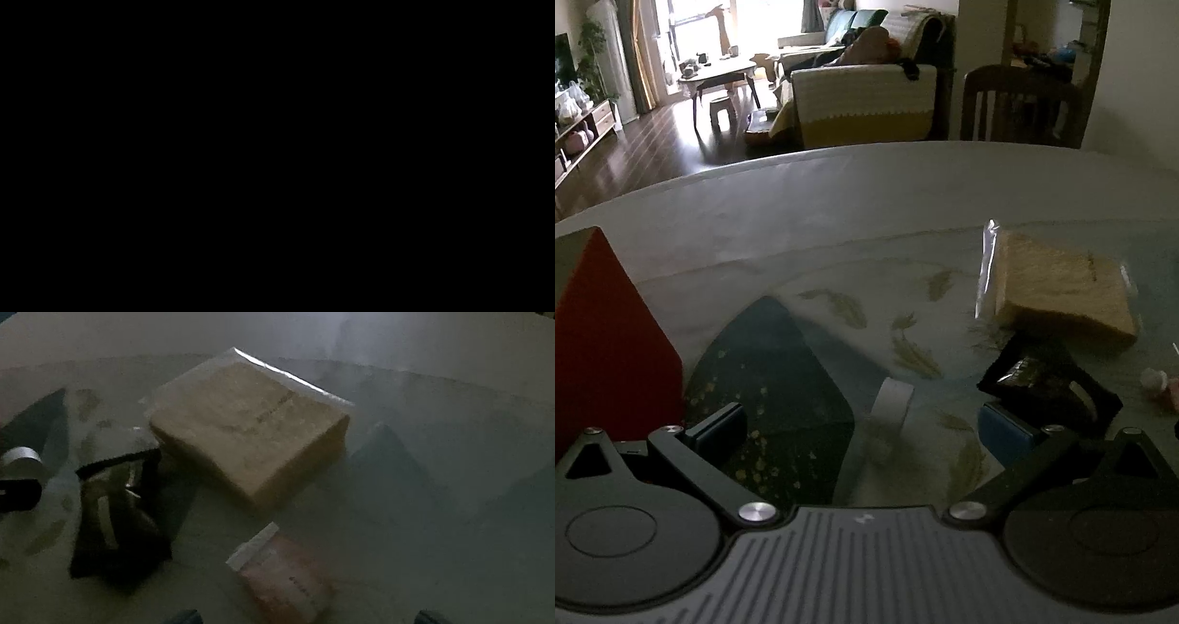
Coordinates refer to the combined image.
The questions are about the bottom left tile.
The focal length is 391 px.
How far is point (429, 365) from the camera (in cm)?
27.8
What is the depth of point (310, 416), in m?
0.210
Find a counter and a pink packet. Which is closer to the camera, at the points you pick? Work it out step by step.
Counter: at (476, 419), depth ≈ 24.5 cm
Pink packet: at (285, 584), depth ≈ 16.2 cm
Comparison: 16.2 < 24.5
Closer: pink packet
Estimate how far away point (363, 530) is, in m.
0.203
